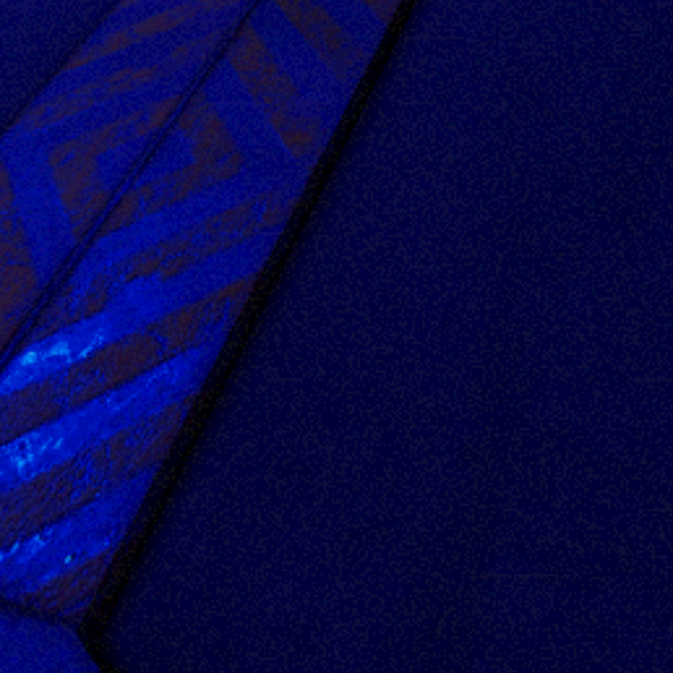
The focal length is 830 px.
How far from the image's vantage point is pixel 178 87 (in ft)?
6.22

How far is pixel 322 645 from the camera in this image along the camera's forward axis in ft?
3.83

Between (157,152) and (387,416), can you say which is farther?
(157,152)

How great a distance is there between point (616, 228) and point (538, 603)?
66 centimetres

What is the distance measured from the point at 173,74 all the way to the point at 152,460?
980 millimetres

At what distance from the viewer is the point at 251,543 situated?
127cm

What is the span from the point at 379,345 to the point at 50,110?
1042 mm

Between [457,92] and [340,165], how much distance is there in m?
0.31

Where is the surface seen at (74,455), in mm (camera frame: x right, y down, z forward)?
(-390, 170, 1401)

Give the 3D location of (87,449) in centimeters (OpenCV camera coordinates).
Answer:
(-37, 16, 140)

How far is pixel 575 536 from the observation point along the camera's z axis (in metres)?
1.15

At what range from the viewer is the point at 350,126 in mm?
1723

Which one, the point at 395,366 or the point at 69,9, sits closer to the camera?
the point at 395,366

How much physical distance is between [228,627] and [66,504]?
32cm

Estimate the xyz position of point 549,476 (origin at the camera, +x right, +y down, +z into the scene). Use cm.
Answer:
(31, 19, 121)

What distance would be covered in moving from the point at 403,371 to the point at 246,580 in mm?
379

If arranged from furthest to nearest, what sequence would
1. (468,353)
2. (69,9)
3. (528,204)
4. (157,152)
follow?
1. (69,9)
2. (157,152)
3. (528,204)
4. (468,353)

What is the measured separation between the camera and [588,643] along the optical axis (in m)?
1.08

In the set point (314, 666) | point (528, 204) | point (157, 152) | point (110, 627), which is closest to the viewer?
point (314, 666)

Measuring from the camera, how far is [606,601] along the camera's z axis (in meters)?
1.10

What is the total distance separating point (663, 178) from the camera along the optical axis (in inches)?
57.2

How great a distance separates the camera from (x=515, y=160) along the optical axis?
1.57 metres

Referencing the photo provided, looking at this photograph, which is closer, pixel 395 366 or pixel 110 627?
pixel 110 627
